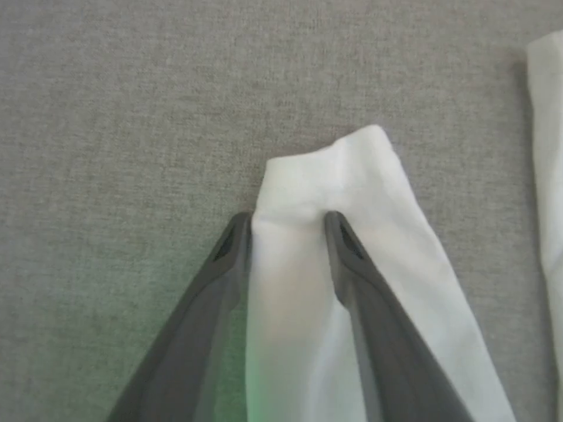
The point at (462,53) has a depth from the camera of 11.3 cm.
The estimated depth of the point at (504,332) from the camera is 10.0 cm.
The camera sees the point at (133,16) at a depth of 11.1 cm.
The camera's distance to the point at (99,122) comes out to 10.6 cm.
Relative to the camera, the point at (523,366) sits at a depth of 9.7 cm.
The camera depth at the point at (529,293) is 10.2 cm.
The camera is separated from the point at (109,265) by 10.1 cm.
